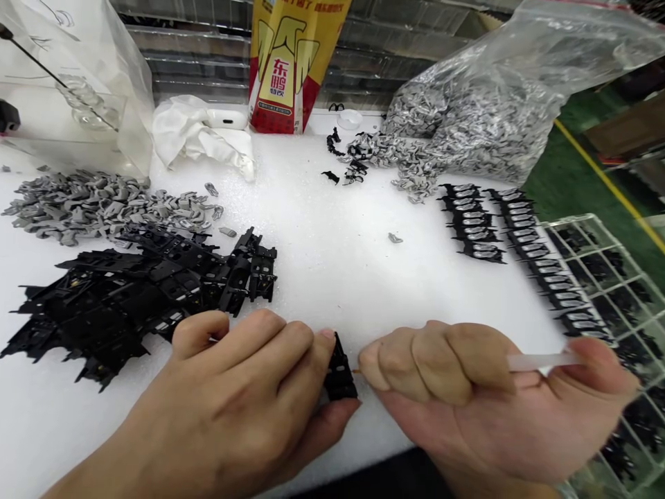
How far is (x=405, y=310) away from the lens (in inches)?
8.48

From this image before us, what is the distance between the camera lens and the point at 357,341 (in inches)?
7.43

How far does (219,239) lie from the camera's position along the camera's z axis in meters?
0.171

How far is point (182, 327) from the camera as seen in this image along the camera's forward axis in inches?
4.02

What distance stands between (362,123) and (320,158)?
135 millimetres

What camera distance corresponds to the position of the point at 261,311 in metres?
0.117

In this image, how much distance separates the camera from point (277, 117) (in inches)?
8.75

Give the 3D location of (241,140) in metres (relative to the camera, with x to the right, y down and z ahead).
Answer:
(-0.089, -0.141, 0.204)

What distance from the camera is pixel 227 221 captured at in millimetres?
181

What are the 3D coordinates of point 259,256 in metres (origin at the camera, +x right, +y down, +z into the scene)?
(-0.060, 0.008, 0.173)

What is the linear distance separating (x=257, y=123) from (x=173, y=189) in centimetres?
13.8

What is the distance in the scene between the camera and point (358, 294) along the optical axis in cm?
20.4

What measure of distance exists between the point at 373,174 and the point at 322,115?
0.140m

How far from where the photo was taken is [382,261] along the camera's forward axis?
0.226 metres

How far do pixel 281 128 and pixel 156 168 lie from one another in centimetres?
14.1

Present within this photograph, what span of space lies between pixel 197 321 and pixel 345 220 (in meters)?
0.173

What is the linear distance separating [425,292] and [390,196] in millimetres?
136

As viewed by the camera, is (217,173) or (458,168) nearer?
(217,173)

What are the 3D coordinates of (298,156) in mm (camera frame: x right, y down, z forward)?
(-37, -131, 233)

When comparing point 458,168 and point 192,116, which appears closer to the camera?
point 192,116
